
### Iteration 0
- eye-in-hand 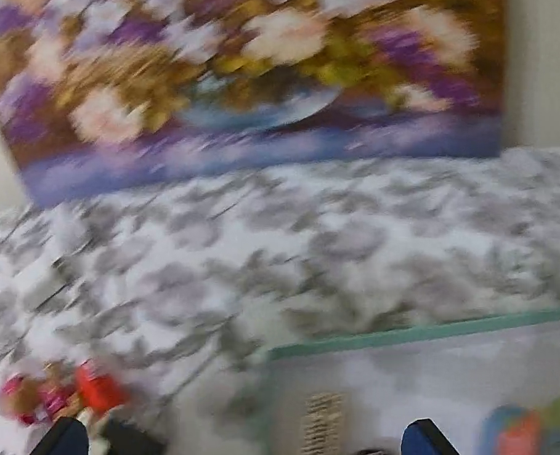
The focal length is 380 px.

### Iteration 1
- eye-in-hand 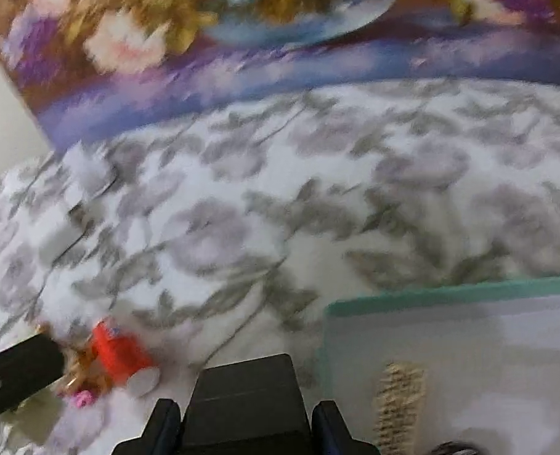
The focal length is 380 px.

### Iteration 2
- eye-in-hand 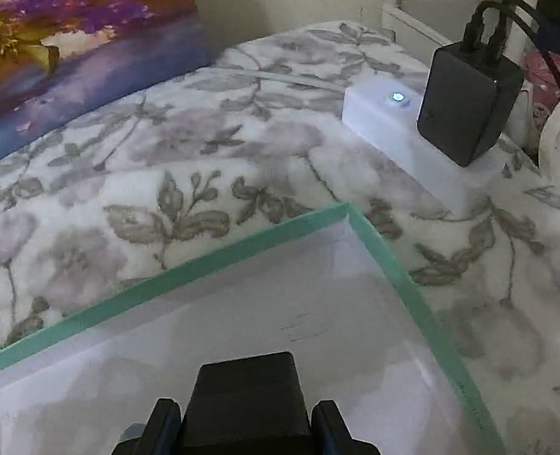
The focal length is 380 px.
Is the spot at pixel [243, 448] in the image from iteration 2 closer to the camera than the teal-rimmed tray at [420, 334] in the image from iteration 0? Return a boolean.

True

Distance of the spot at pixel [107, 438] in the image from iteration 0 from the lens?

19.4 cm

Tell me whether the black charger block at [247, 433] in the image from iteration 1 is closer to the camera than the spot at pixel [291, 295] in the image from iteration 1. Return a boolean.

True

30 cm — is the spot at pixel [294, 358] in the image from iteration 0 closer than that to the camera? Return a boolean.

True

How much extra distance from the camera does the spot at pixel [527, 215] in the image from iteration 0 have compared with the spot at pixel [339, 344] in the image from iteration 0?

10.7 cm

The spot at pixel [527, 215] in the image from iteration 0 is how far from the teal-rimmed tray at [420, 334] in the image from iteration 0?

21.7 cm

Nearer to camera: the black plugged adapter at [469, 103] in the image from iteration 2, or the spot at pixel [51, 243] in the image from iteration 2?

The black plugged adapter at [469, 103] in the image from iteration 2

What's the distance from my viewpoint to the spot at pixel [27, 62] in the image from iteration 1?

31.5 cm

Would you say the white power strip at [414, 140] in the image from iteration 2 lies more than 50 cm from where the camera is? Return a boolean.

False

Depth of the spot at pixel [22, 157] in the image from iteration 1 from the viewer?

43.5 cm

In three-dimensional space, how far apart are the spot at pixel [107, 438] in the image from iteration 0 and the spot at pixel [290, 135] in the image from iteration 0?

33.1 cm

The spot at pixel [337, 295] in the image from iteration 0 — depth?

28.9 cm

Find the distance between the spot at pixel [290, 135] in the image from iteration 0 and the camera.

39.8 cm

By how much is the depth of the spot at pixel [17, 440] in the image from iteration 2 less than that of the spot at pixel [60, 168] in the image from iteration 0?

26.1 cm

